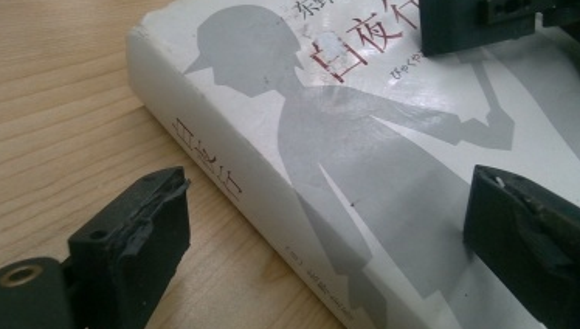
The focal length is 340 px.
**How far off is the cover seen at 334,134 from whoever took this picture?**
approximately 0.102 m

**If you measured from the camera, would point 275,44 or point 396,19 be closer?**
point 275,44

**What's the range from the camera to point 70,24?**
approximately 0.172 m

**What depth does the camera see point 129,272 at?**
approximately 0.061 m

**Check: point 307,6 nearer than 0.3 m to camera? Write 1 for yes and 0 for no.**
1

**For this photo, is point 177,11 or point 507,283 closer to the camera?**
point 507,283

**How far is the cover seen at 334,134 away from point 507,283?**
approximately 0.057 m

